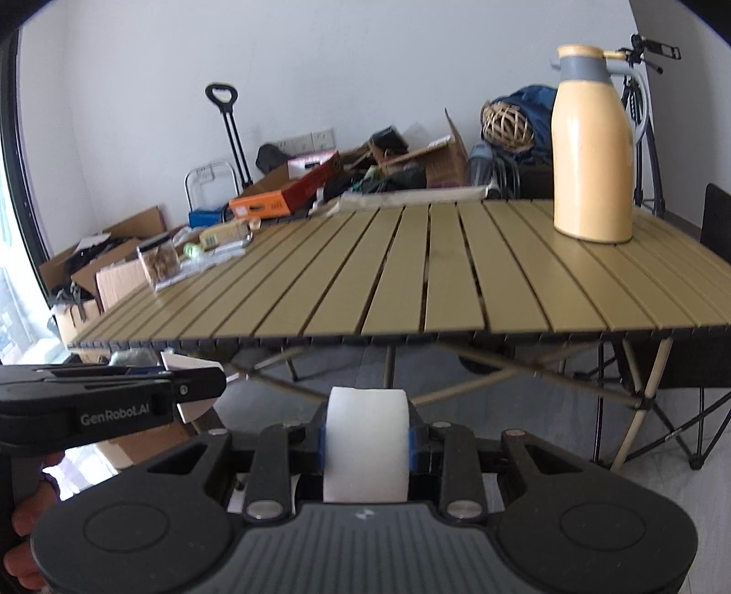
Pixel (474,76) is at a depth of 978 millimetres.
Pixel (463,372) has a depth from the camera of 988 millimetres.
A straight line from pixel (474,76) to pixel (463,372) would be 1092 millimetres long.
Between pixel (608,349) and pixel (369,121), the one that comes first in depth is pixel (608,349).
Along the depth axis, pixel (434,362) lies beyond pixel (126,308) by 501 millimetres.
